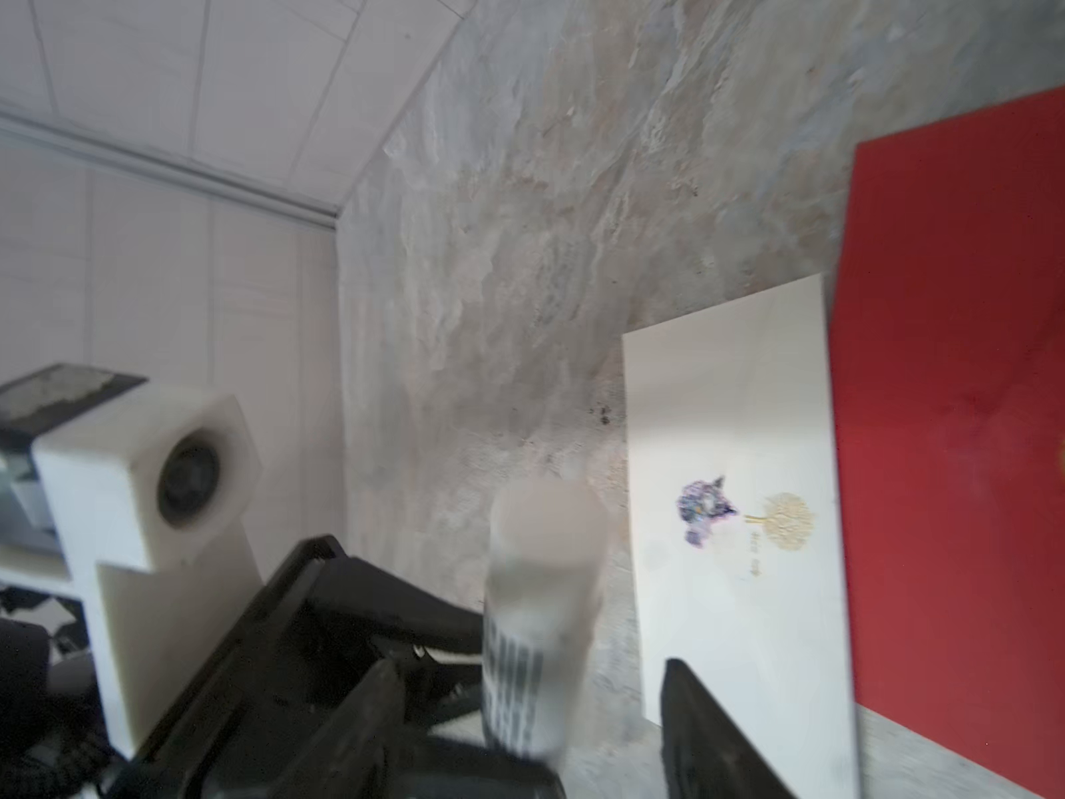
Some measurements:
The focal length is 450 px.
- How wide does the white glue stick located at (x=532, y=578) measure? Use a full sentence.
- In reality, the white glue stick located at (x=532, y=578) is 2.1 cm wide.
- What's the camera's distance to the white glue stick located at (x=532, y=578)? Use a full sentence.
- Relative to the camera, the white glue stick located at (x=532, y=578) sits at a depth of 7.9 cm.
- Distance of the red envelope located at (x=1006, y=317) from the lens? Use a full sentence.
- In this image, the depth of the red envelope located at (x=1006, y=317) is roughly 15.7 cm.
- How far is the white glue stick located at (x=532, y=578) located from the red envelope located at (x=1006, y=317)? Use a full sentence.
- The real-world distance between the white glue stick located at (x=532, y=578) and the red envelope located at (x=1006, y=317) is approximately 19.6 cm.
